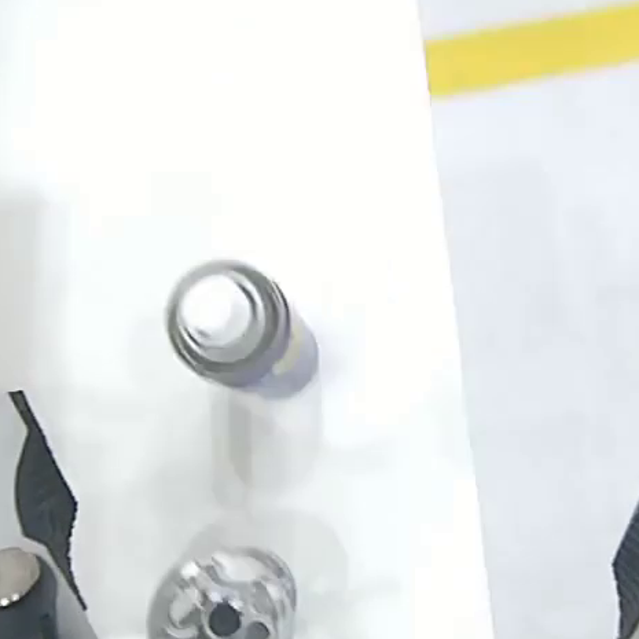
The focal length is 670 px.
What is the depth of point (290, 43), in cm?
34.8
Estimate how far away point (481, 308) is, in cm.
88.9
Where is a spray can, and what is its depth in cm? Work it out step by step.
Location: (235, 327)
Edge pixels: (201, 374), (282, 294)
Apparent size = sqrt((282 - 201)^2 + (374 - 294)^2) = 114 px
Actual size ≈ 4.0 cm
Distance = focal length * actual size / apparent size = 670 * 4.0 / 114 = 23.5 cm
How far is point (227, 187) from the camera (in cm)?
33.9
